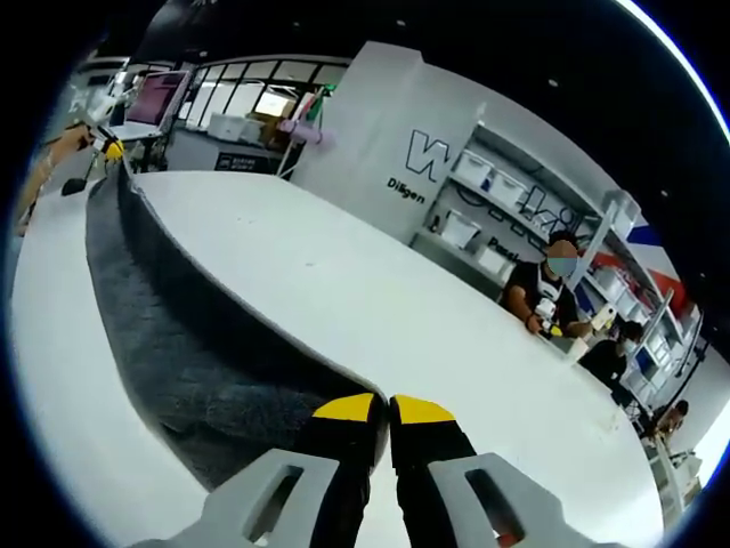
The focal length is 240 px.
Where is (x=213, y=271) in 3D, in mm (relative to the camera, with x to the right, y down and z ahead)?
(-255, -22, 310)

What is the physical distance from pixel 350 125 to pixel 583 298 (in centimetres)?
333.2

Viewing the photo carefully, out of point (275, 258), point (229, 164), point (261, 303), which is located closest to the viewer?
point (261, 303)

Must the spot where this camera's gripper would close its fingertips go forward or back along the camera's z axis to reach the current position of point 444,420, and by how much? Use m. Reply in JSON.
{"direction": "back", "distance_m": 0.043}

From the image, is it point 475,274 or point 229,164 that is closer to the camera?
point 229,164

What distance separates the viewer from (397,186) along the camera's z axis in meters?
2.52

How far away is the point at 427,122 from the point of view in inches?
86.25

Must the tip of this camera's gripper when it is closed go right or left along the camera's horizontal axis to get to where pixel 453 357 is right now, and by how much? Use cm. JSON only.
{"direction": "right", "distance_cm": 13.1}

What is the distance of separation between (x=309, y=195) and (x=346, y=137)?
6.192 ft

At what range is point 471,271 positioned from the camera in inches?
95.54

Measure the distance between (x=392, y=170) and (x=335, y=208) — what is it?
5.840 ft

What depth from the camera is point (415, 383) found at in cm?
32.8

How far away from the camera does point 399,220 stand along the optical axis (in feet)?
8.63

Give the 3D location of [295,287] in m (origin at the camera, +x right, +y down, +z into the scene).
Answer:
(-0.139, 0.003, 0.387)

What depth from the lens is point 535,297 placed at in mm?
1119

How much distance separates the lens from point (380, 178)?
2.54 meters

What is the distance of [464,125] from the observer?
2.08 m

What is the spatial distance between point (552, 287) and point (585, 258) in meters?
0.96

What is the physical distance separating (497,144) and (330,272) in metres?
2.19

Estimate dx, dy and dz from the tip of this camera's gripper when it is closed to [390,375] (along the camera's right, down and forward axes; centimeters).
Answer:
(0.5, 7.0, 19.3)

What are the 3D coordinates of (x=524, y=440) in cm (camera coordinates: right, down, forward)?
(25.1, 26.8, 29.6)

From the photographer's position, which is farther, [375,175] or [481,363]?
[375,175]

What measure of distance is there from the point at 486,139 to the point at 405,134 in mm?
908

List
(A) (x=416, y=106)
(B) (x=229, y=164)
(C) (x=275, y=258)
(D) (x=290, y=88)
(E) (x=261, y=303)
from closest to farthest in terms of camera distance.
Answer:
(E) (x=261, y=303) < (C) (x=275, y=258) < (B) (x=229, y=164) < (A) (x=416, y=106) < (D) (x=290, y=88)

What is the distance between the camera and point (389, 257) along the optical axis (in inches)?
29.92

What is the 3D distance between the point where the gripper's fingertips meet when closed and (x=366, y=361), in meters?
0.20
